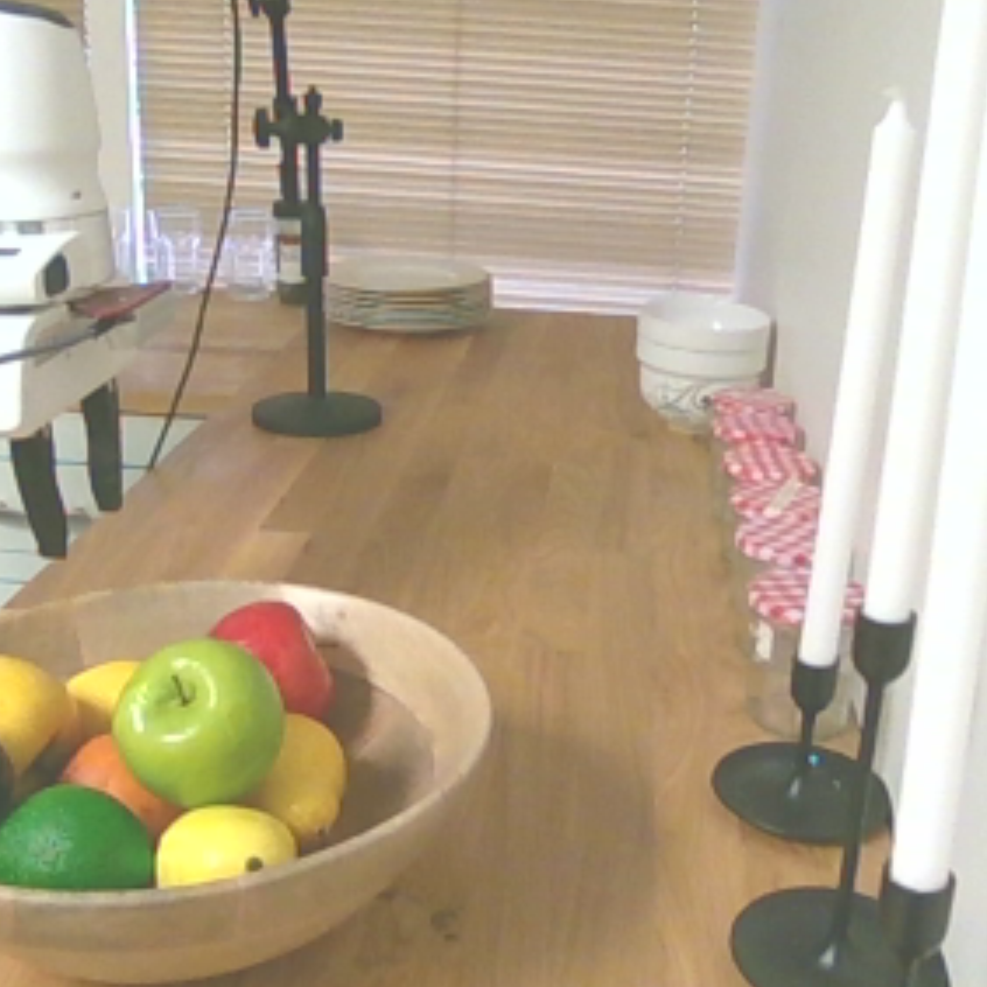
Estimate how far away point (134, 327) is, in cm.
97.8
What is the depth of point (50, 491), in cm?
87.3
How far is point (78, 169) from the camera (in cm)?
84.5
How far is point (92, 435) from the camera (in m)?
0.962
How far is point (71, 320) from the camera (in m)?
0.886
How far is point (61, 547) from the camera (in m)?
0.894
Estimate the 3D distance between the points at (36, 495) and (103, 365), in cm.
10.4
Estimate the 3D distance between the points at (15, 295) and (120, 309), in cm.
16.0
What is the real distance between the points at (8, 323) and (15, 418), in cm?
5.6
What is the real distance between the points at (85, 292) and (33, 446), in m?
0.104
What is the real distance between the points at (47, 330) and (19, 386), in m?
0.058
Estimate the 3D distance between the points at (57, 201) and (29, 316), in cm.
7.9
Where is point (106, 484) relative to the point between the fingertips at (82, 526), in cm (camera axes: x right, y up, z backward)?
0.7, 2.8, -3.2
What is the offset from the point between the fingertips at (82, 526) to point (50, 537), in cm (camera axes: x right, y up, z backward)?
-0.4, -0.5, 5.0
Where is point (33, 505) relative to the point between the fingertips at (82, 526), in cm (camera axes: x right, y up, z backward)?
-1.2, 1.6, 6.0
